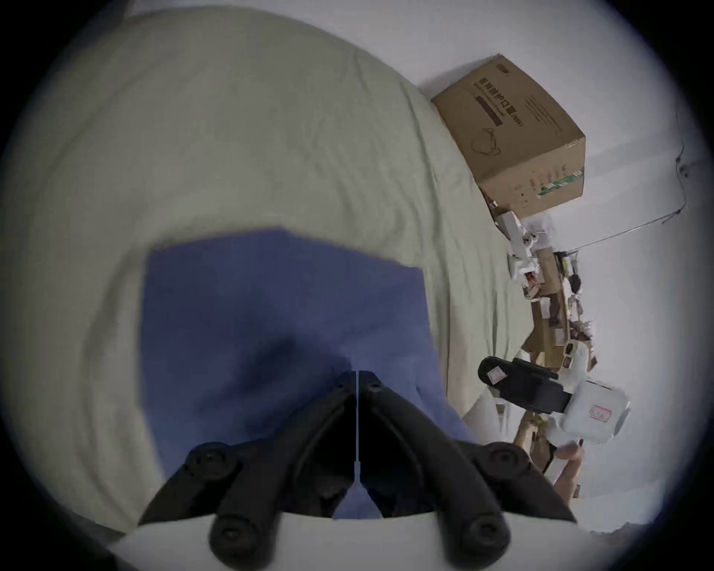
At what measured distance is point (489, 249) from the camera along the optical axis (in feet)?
1.557

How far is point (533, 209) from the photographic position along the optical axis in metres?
0.785

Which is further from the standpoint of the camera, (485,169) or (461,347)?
(485,169)

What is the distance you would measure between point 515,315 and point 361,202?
2.036 ft

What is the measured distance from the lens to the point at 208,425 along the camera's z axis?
0.084 m

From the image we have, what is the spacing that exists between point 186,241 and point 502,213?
3.754 ft

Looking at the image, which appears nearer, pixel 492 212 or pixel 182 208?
pixel 182 208

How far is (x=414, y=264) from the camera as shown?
0.785 feet

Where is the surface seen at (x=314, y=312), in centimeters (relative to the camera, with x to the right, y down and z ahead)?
(-2.9, 1.8, 14.3)

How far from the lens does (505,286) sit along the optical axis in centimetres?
51.5

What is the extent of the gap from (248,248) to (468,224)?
432 millimetres

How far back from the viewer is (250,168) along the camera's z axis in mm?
142

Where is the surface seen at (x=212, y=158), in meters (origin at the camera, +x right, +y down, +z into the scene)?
(-0.115, -0.102, 0.122)

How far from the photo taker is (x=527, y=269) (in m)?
0.836

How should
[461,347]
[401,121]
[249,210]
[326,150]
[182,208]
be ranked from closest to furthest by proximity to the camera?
1. [182,208]
2. [249,210]
3. [326,150]
4. [461,347]
5. [401,121]

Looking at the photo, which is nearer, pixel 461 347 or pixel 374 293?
pixel 374 293

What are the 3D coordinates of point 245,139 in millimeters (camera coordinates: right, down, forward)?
(-100, -132, 143)

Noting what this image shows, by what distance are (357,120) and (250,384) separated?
0.348 meters

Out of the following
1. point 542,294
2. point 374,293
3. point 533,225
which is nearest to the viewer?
point 374,293

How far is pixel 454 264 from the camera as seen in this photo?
0.307 meters

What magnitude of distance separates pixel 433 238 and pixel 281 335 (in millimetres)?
244

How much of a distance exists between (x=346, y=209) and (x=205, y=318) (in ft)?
0.499

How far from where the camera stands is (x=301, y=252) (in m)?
0.147
